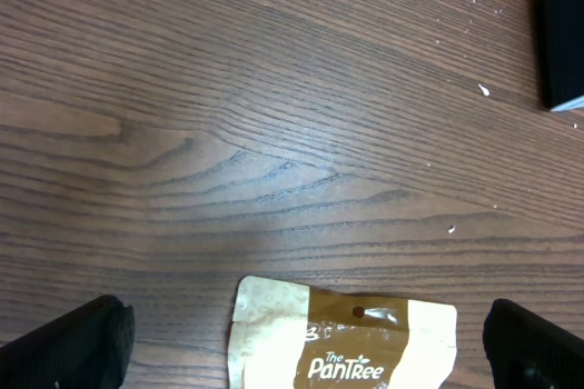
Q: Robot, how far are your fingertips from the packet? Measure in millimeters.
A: 134
